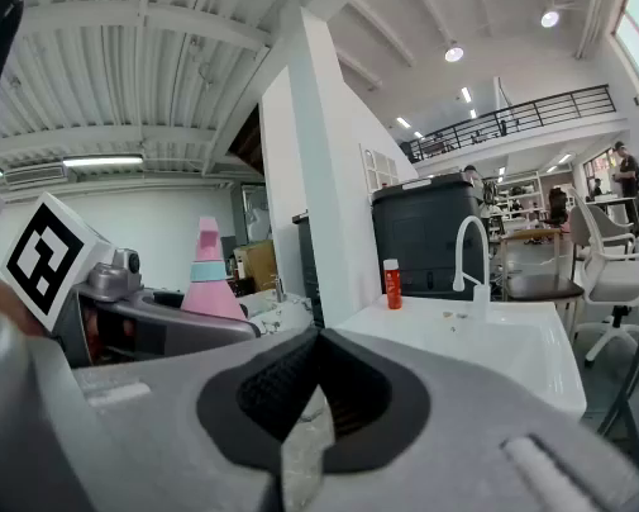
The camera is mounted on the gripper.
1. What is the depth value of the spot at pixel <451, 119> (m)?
about 4.49 m
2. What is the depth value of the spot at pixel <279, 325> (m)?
about 0.93 m
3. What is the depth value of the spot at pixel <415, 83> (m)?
about 4.00 m
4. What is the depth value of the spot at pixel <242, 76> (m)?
about 1.29 m
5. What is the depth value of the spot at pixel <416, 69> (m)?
about 3.69 m
